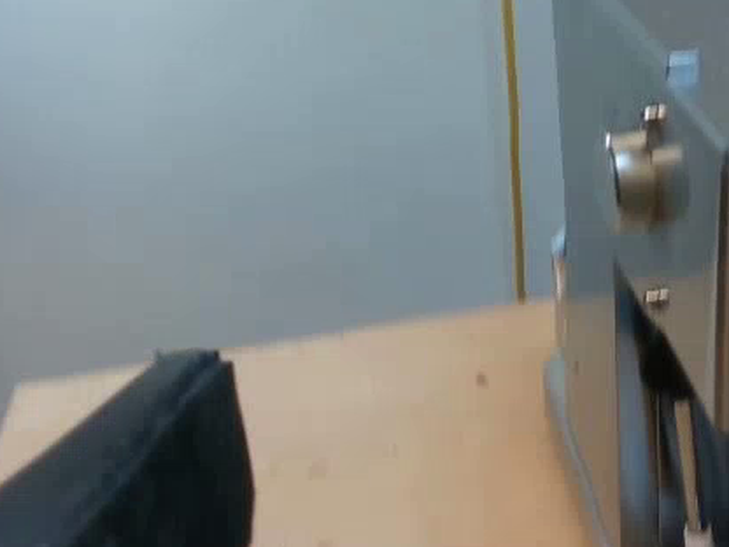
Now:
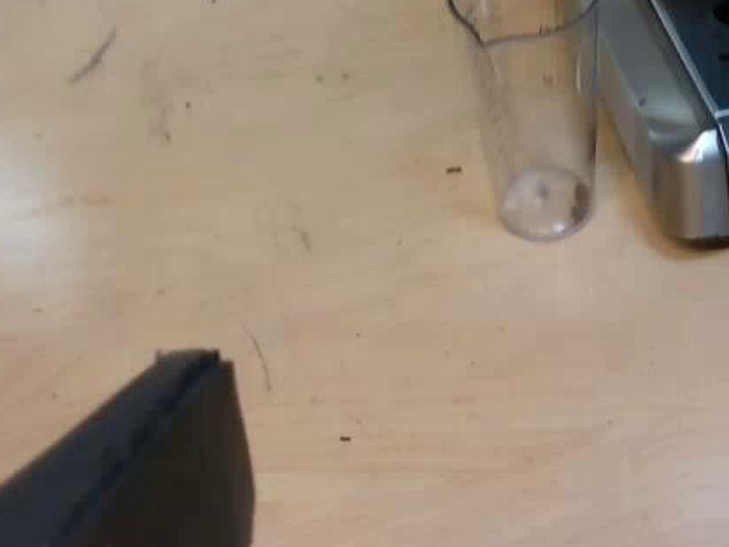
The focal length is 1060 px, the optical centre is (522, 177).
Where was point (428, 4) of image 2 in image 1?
out of view
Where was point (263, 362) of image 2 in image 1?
out of view
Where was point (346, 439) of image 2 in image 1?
out of view
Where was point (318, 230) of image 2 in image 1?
out of view
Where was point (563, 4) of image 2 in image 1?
out of view
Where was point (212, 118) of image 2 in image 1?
out of view
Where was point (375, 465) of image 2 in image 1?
out of view
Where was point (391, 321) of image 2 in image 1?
out of view
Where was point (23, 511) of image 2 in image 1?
on the gripper
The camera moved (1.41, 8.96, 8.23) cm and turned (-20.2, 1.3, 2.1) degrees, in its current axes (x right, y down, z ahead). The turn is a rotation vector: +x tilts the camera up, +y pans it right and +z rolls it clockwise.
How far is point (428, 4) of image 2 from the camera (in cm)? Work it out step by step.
Match in image 1: out of view, so can't triangulate
Depth ≈ 53.1 cm
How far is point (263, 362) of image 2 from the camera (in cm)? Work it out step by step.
Match in image 1: out of view, so can't triangulate
Depth ≈ 39.5 cm
